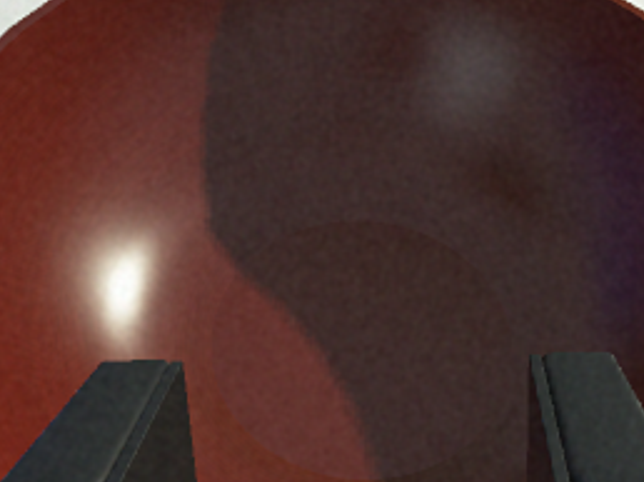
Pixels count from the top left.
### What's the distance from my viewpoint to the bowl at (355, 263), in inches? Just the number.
10.4

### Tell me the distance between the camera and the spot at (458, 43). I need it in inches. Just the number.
10.7

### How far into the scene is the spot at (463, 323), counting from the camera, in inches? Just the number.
9.9

